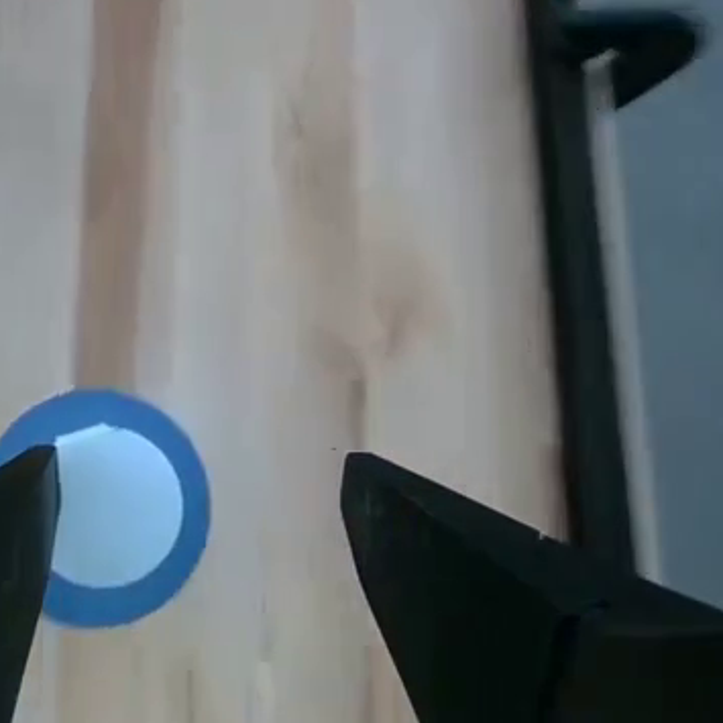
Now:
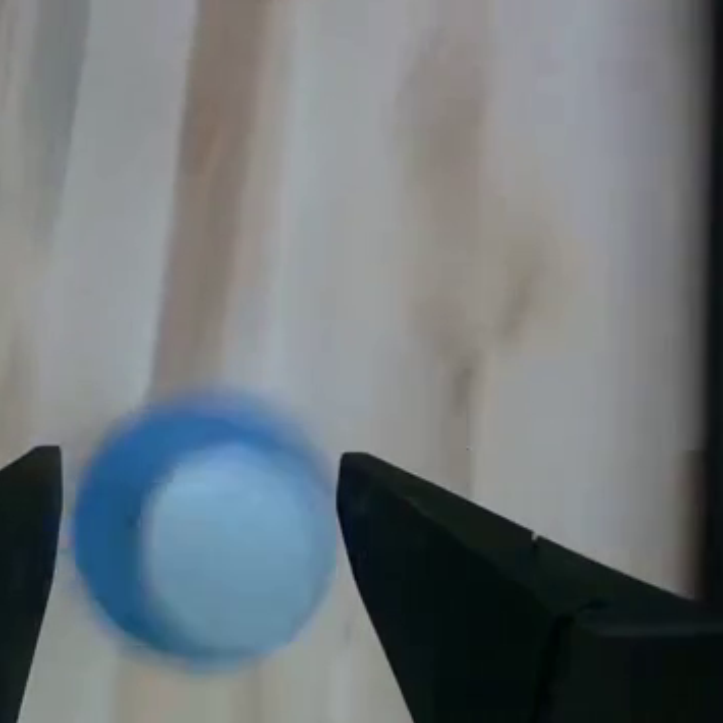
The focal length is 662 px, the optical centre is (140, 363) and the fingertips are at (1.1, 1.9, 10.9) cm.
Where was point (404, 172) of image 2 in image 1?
[284, 206]
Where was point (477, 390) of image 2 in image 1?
[367, 400]
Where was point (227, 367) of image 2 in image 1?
[140, 397]
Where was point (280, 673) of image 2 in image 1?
[207, 668]
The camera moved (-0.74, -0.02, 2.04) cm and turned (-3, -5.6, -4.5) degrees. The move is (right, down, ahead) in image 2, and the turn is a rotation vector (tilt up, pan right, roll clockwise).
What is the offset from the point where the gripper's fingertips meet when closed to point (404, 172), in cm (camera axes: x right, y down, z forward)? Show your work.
Match in image 1: (284, 206)
Lens distortion: small
Without the rotation = (284, 206) rotated by (3, 5.6, 4.5) degrees = (370, 179)
Disparity in x = 370 - 404 = -34 px
Pixels from centre = 370 - 140 = 230 px
Depth = (focal length * move right - pixels from centre * move ahead) / disparity = (662 * (-0.74) - 230 * 2.04) / (-34) = (-489.88 - 469.2) / (-34) = -959.08 / (-34) = 28.2 cm
Right of the camera = (x - centre x) * depth / focal length = (404 - 140) * 28.2 / 662 = 11.2 cm
Down from the camera = (y - centre y) * depth / focal length = (172 - 363) * 28.2 / 662 = -8.1 cm
Offset = (right, down, depth) - fingertips = (11.2, -8.1, 28.2) - (1.1, 1.9, 10.9) = (10.1, -10.0, 17.3) cm
Between the fingers? no
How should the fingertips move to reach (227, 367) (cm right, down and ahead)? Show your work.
Match in image 1: (140, 397)
Lens distortion: small
Without the rotation = (140, 397) rotated by (3, 5.6, 4.5) degrees = (203, 365)
Disparity in x = 203 - 227 = -24 px
Pixels from centre = 203 - 140 = 63 px
Depth = (focal length * move right - pixels from centre * move ahead) / disparity = (662 * (-0.74) - 63 * 2.04) / (-24) = (-489.88 - 128.52) / (-24) = -618.4 / (-24) = 25.8 cm
Right of the camera = (x - centre x) * depth / focal length = (227 - 140) * 25.8 / 662 = 3.4 cm
Down from the camera = (y - centre y) * depth / focal length = (367 - 363) * 25.8 / 662 = 0.2 cm
Offset = (right, down, depth) - fingertips = (3.4, 0.2, 25.8) - (1.1, 1.9, 10.9) = (2.3, -1.7, 14.9) cm
Between the fingers? no
